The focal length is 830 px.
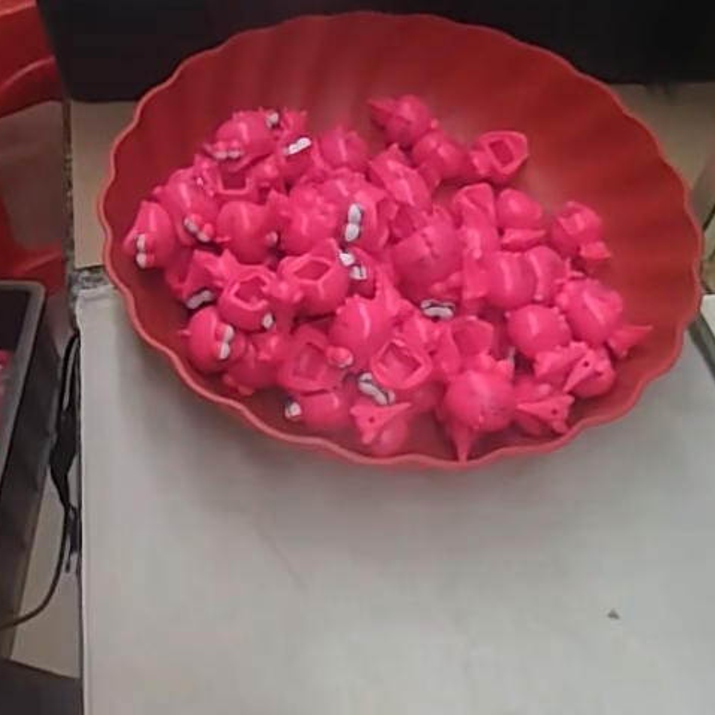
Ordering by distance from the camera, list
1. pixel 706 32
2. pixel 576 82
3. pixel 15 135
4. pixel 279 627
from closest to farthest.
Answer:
1. pixel 279 627
2. pixel 576 82
3. pixel 706 32
4. pixel 15 135

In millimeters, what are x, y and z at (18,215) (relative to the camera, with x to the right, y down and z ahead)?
(-629, -264, 1524)

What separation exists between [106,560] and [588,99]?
0.299m

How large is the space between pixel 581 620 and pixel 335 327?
0.450 feet

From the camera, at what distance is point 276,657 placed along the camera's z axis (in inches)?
11.06

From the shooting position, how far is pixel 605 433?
34.3cm

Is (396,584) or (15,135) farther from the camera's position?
(15,135)

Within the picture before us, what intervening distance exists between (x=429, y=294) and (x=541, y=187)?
0.133m

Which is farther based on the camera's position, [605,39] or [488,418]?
[605,39]

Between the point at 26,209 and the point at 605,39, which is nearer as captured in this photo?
the point at 605,39

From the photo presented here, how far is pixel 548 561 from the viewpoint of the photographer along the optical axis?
31.4 cm

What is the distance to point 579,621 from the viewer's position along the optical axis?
0.301m

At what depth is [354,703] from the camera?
0.898 ft

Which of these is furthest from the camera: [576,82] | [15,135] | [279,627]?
[15,135]

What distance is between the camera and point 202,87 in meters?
0.391

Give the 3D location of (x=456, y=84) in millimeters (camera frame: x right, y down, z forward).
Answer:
(50, -139, 420)

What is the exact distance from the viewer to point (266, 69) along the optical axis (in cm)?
40.5

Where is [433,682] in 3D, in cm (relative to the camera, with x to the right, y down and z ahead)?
(2.5, 10.9, 28.1)

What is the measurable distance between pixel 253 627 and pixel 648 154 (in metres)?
0.268

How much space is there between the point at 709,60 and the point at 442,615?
0.360m

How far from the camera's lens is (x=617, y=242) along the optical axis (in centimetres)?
38.4

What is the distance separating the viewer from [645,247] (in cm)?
37.2

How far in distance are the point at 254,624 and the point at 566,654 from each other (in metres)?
0.109
